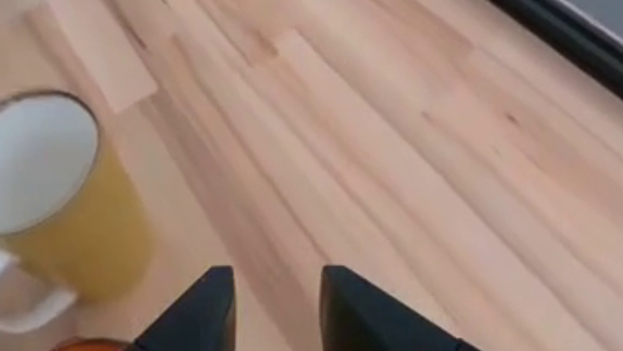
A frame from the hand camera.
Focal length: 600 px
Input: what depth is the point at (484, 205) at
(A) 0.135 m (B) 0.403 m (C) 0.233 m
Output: (B)
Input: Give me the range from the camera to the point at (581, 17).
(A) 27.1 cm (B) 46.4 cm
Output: (B)
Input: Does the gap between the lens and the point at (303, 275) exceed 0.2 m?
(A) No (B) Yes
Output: (B)
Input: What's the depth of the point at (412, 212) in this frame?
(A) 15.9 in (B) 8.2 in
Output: (A)
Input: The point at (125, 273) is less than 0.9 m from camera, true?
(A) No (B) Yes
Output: (B)
